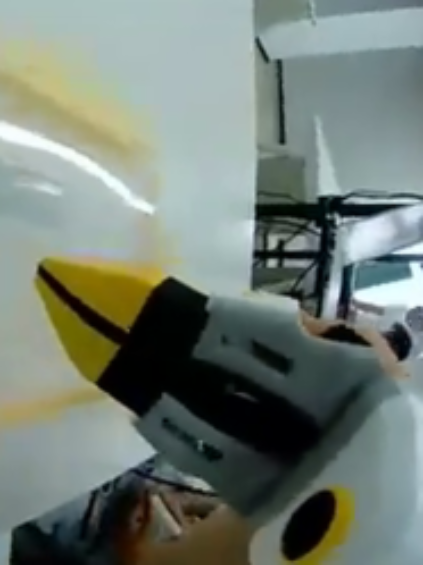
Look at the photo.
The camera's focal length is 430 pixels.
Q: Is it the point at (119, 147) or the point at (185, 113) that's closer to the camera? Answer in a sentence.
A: Pretty sure it's the point at (119, 147).
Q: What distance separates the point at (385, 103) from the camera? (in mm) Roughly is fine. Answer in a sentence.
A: The camera is 4400 millimeters from the point at (385, 103).
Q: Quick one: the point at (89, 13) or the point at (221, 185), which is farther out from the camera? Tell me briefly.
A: The point at (221, 185).
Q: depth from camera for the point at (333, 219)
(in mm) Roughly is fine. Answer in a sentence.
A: It's 883 millimeters away.
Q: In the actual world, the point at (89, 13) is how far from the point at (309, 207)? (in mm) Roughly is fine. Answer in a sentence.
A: The distance is about 704 millimeters.
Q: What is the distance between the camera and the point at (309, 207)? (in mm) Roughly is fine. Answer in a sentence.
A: I'd say 916 millimeters.
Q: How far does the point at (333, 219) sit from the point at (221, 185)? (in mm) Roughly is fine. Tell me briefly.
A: About 357 millimeters, straight-line.
